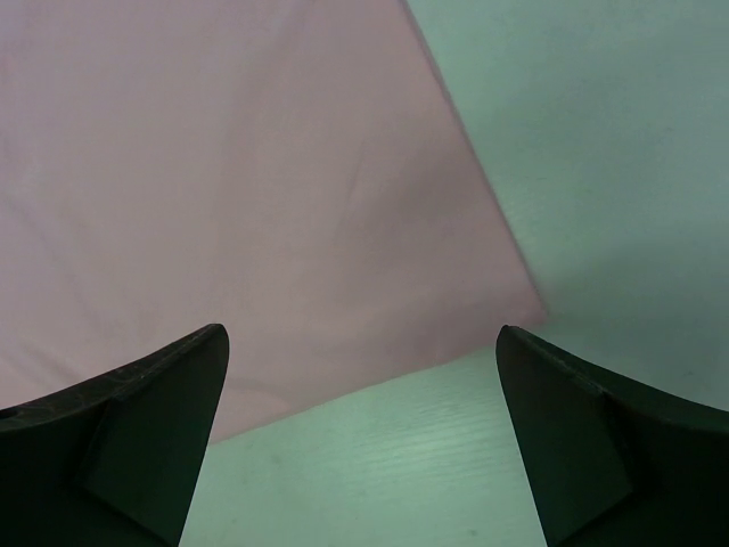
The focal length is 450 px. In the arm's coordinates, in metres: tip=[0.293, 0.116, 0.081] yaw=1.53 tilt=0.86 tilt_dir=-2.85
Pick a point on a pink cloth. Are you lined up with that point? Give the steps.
Pink cloth: at (254, 165)
Spot straight below the gripper: (415, 297)
Gap right in the image: about -0.097 m
Gap up in the image: about 0.072 m
Image right, in the arm's axes = (cos(yaw), sin(yaw)) = (cos(1.53), sin(1.53)) = (0.041, 0.999)
Image up, in the arm's axes = (-sin(yaw), cos(yaw)) = (-0.999, 0.041)
Move = gap right * image right + gap up * image up = -0.097 * (0.041, 0.999) + 0.072 * (-0.999, 0.041) = (-0.076, -0.094) m
Goal = tip + move = (0.293, 0.116) + (-0.076, -0.094) = (0.217, 0.022) m
Length of the move = sqrt((-0.076)^2 + (-0.094)^2) = 0.121 m
Lined up (within 0.02 m)? 0.121 >= 0.02, so no
